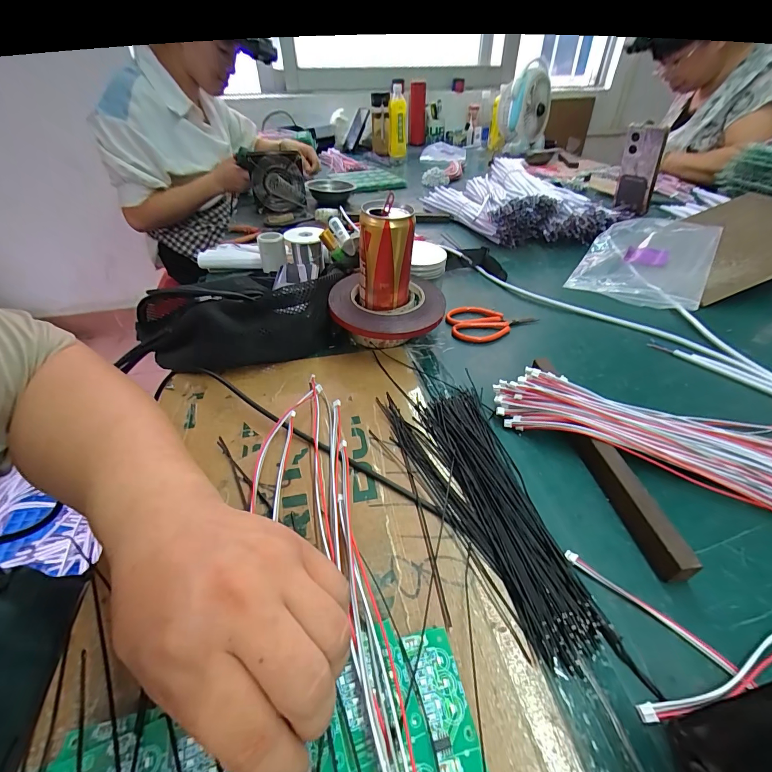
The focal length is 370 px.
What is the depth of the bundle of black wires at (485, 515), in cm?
28.0
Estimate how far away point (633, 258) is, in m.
0.569
